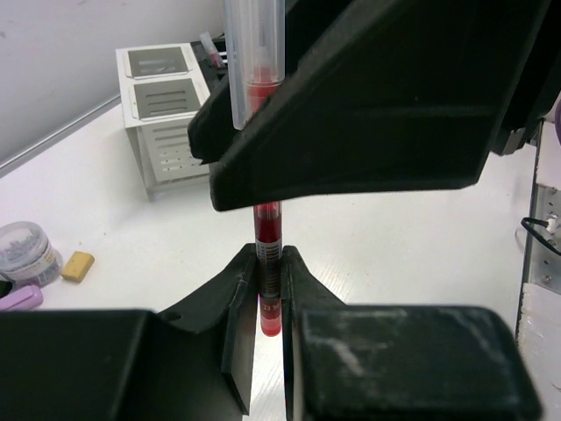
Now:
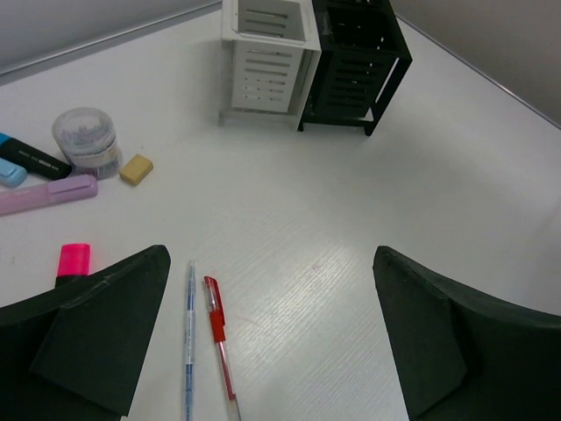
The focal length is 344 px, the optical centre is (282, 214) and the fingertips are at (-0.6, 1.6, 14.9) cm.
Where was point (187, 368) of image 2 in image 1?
out of view
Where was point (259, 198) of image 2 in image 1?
[203, 257]
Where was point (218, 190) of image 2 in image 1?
[162, 262]
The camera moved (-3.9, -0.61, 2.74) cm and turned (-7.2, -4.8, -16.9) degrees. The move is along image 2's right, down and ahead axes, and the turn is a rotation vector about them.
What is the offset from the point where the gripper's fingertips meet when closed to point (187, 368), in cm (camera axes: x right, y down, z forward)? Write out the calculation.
Same point in image 1: out of view, so can't triangulate
Depth by eye ≈ 30.4 cm
Right of the camera ≈ -8.6 cm
Down from the camera ≈ 13.8 cm
From the fingertips = (right, down, depth) - fingertips = (-8.6, 13.8, 30.4) - (-0.6, 1.6, 14.9) = (-8.0, 12.2, 15.5) cm
Between the fingers? no
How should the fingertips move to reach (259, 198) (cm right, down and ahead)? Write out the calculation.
Same point in image 1: (203, 257)
Lens distortion: small
With the camera's turn undone = (203, 257) rotated by (7.2, 4.8, 16.9) degrees = (230, 194)
Shift in x = 230 - 259 = -29 px
Pixels from centre = 230 - 282 = -52 px
Depth = (focal length * move right - pixels from centre * move ahead) / shift = (344 * (-3.9) - (-52) * 2.74) / (-29) = (-1341.6 - (-142.48)) / (-29) = -1199.12 / (-29) = 41.3 cm
Right of the camera = (x - centre x) * depth / focal length = (259 - 282) * 41.3 / 344 = -2.8 cm
Down from the camera = (y - centre y) * depth / focal length = (198 - 214) * 41.3 / 344 = -1.9 cm
From the fingertips = (right, down, depth) - fingertips = (-2.8, -1.9, 41.3) - (-0.6, 1.6, 14.9) = (-2.2, -3.5, 26.4) cm
Between the fingers? no
